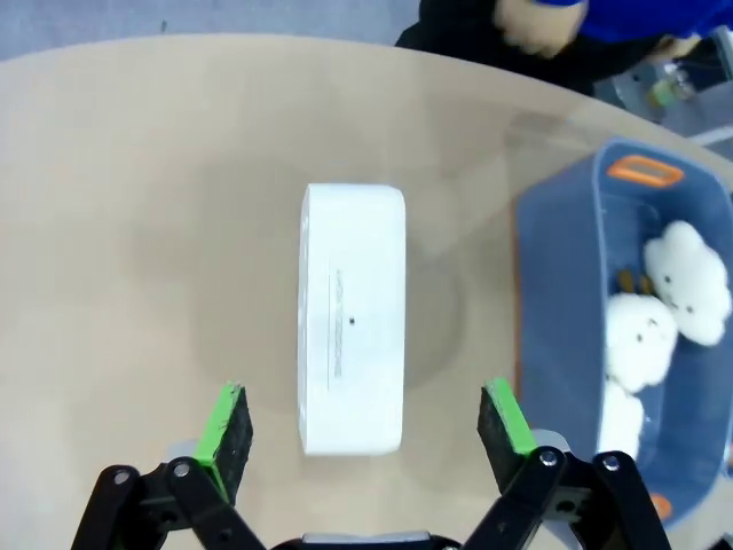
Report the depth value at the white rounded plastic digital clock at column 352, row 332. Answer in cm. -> Around 19 cm
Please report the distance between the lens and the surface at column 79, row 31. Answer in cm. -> Around 87 cm
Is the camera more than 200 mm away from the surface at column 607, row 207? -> Yes
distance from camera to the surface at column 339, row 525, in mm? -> Around 250 mm
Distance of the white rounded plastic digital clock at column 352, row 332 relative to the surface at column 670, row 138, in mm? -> Around 431 mm
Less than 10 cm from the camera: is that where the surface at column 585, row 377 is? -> No
